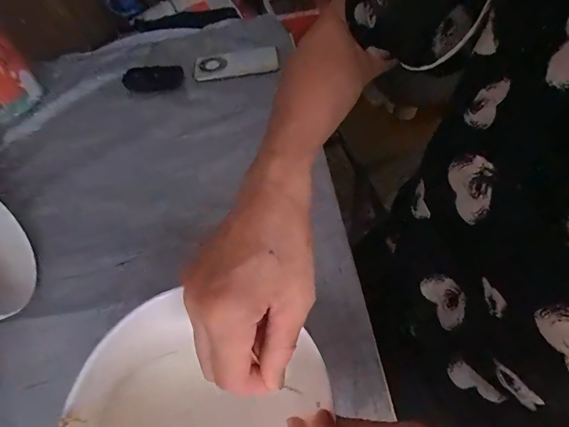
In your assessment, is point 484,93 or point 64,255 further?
point 64,255

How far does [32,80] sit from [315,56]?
58.7 centimetres

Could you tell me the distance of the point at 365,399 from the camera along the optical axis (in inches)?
13.39

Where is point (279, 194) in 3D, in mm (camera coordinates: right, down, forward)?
(-3, -12, 214)

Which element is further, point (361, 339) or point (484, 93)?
point (361, 339)

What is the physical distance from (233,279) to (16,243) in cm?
41.9

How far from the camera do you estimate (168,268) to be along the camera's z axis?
0.442 metres

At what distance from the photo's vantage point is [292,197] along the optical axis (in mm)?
213

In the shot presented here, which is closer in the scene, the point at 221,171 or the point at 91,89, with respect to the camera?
the point at 221,171

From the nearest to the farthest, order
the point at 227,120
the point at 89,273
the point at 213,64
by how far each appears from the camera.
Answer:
1. the point at 89,273
2. the point at 227,120
3. the point at 213,64

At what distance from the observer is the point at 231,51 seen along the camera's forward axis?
709 millimetres

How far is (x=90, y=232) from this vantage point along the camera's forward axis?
1.592ft

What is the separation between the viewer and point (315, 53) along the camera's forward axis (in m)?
0.314

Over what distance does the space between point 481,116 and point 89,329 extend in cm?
44.9

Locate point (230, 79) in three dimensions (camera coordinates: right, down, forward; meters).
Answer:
(-0.103, -0.255, 0.662)

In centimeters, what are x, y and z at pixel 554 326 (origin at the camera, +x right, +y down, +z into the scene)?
(15.8, 6.6, 20.4)

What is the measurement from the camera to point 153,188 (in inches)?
20.26

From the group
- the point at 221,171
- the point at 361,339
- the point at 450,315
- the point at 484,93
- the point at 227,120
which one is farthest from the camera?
the point at 227,120

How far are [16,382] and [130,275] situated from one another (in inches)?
5.89

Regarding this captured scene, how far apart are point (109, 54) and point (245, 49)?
286mm

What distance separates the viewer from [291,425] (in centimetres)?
24.3

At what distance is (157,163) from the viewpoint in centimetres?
54.0

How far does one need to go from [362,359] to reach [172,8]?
1171 millimetres
